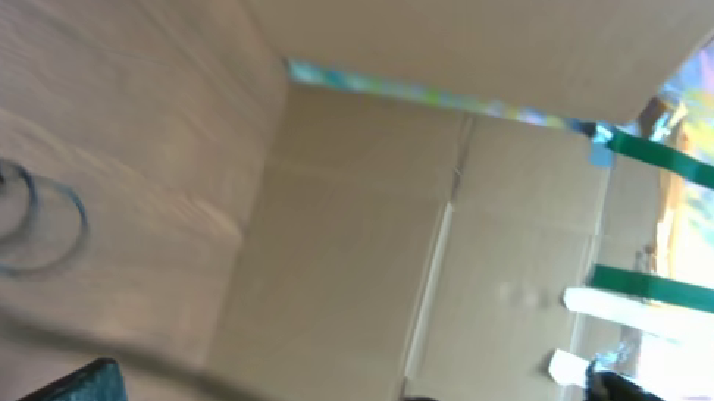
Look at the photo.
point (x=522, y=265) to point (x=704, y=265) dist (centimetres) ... 34.8
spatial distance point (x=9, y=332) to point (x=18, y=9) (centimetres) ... 35.8
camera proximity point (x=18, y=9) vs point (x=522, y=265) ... point (x=18, y=9)
